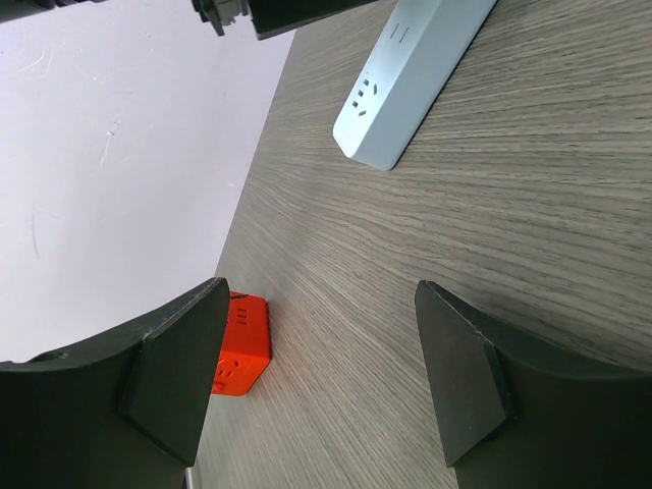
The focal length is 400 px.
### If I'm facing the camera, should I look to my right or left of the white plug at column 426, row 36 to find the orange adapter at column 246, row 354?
right

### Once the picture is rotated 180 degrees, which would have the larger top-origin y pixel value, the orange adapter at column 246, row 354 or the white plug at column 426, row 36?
the white plug

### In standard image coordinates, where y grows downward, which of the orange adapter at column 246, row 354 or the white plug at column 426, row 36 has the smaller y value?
the white plug

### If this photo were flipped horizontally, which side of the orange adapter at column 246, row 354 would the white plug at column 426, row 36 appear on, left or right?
left

